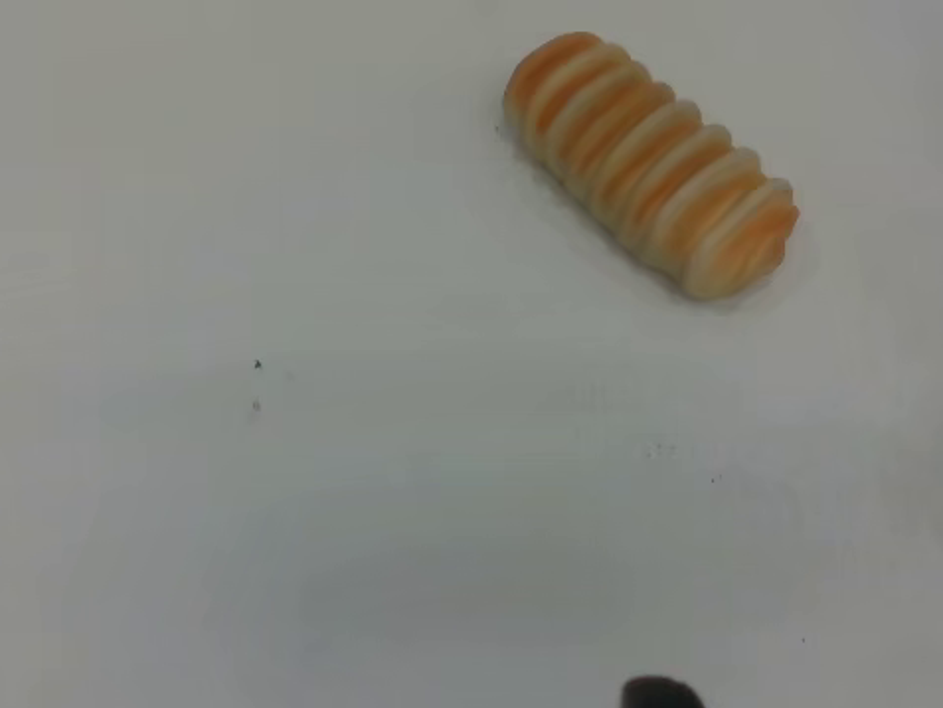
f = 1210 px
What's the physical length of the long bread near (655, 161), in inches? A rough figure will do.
6 in

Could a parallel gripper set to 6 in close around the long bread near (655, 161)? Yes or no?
yes

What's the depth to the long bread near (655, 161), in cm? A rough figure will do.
50 cm

